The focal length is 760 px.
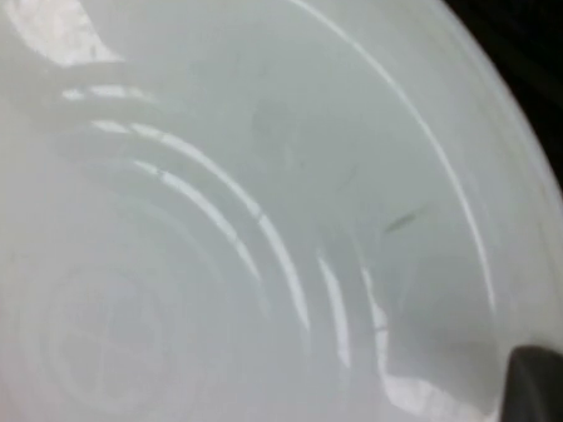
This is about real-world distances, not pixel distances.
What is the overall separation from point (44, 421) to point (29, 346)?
0.017 metres

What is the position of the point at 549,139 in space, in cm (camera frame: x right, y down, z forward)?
(13.9, -3.7, 39.8)

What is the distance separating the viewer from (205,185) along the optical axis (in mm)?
160

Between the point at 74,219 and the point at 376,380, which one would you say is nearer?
the point at 376,380

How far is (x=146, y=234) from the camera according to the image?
16.3cm

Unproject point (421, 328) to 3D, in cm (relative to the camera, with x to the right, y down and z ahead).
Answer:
(2.6, 2.2, 14.2)

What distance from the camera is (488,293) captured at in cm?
13.5

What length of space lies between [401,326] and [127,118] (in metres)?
0.072

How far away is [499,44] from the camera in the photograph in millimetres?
428

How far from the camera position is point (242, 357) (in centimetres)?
15.8

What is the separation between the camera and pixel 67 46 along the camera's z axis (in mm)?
162

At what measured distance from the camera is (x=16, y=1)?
16.3 centimetres

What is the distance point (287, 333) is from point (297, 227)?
0.072ft

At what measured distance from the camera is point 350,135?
0.145 meters

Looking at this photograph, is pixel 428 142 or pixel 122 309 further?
pixel 122 309

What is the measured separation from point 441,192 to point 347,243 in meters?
0.022

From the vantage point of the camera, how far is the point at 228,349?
0.159 m

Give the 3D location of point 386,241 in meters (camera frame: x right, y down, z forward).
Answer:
(0.020, 0.006, 0.144)

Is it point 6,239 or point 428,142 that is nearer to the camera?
point 428,142

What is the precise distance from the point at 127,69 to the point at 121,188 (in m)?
0.026

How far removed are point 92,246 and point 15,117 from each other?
3.4cm
